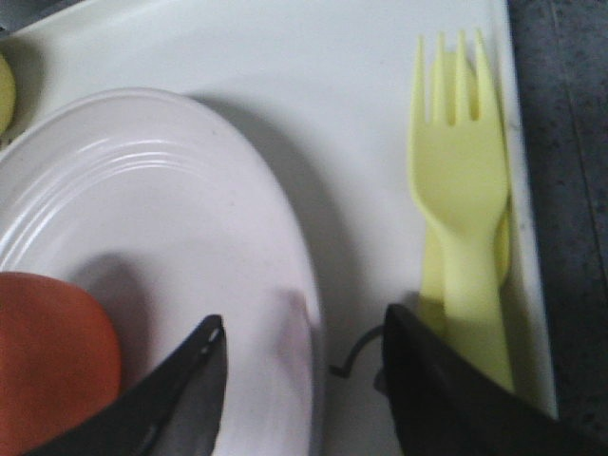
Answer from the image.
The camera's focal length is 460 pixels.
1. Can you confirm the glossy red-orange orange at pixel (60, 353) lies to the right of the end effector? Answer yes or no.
No
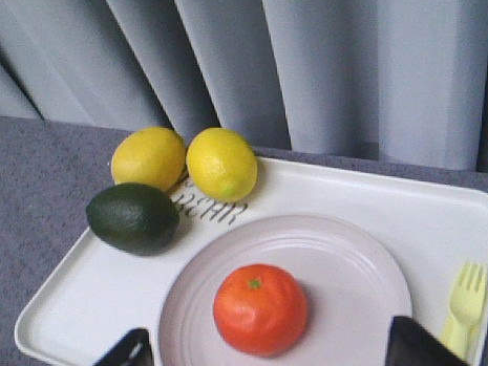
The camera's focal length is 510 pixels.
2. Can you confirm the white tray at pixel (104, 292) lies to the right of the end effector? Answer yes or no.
No
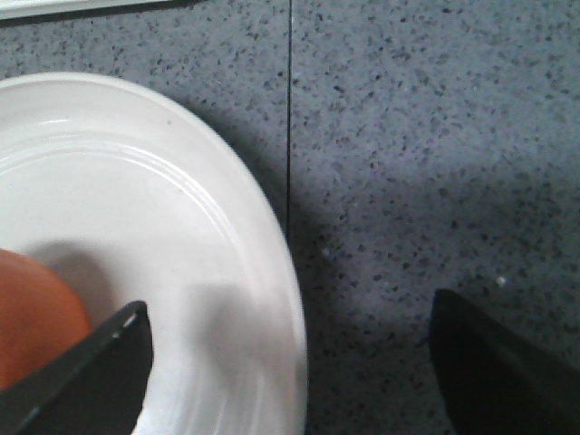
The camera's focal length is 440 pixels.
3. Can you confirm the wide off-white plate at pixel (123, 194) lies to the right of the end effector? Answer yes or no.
No
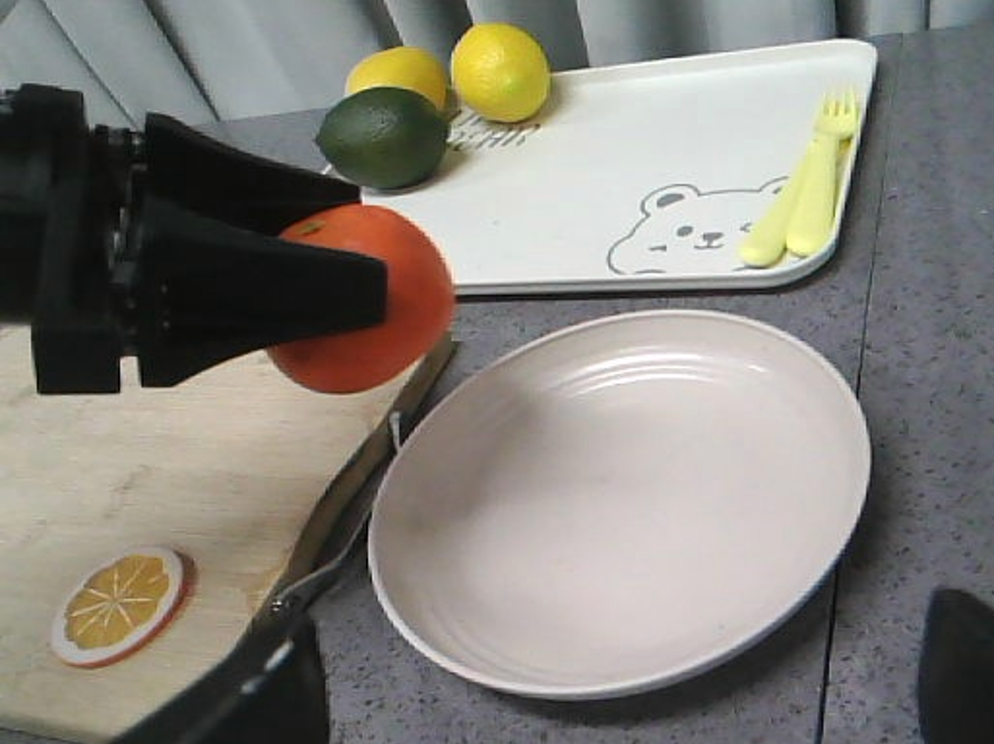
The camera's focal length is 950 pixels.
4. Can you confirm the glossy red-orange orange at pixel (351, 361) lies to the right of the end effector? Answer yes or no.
No
